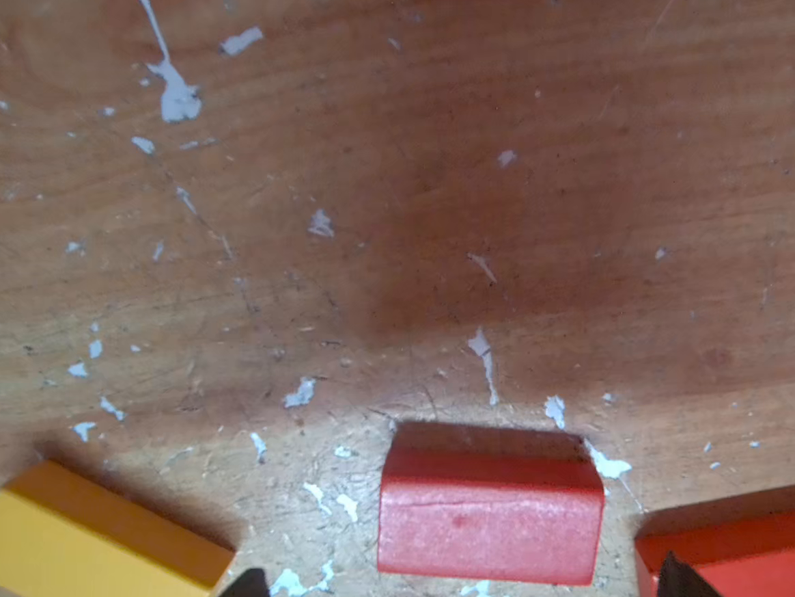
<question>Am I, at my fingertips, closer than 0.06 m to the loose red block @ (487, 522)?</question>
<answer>Yes</answer>
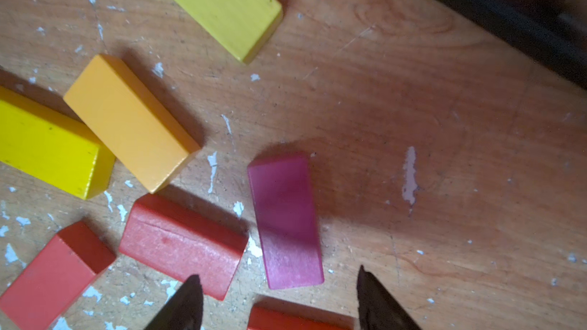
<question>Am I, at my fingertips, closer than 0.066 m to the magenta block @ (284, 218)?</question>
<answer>Yes</answer>
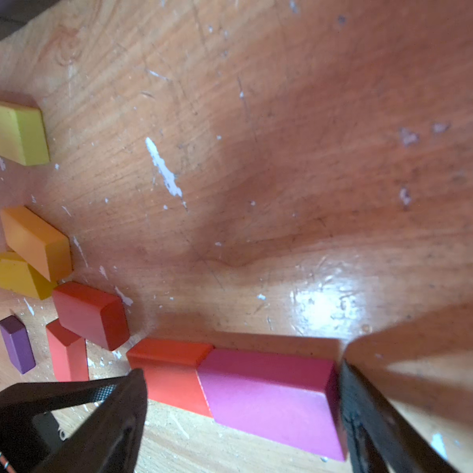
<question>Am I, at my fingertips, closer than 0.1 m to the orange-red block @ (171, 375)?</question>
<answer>Yes</answer>
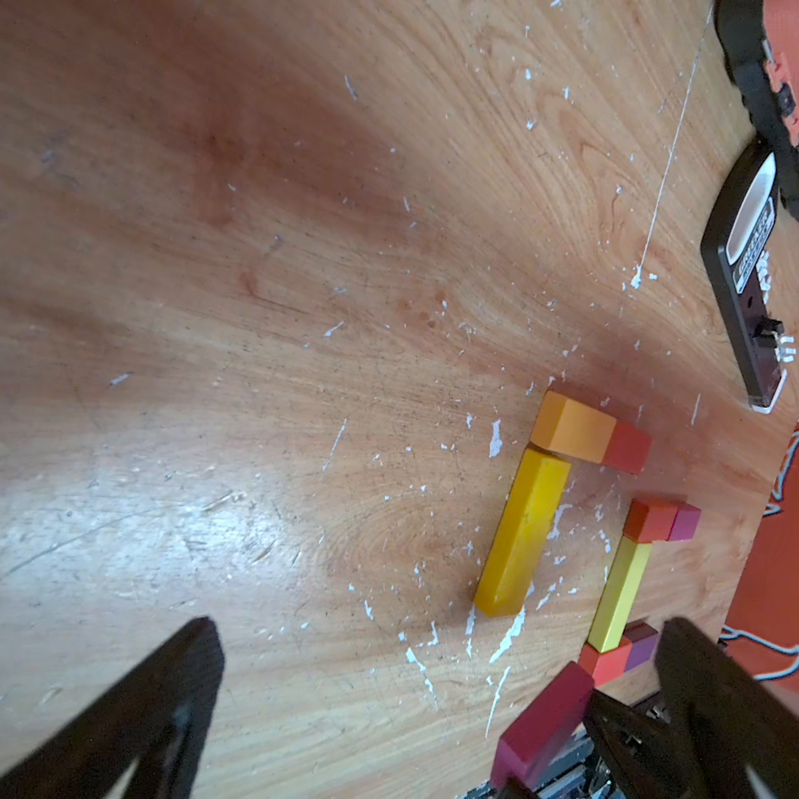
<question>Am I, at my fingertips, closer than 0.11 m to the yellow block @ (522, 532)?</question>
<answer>No</answer>
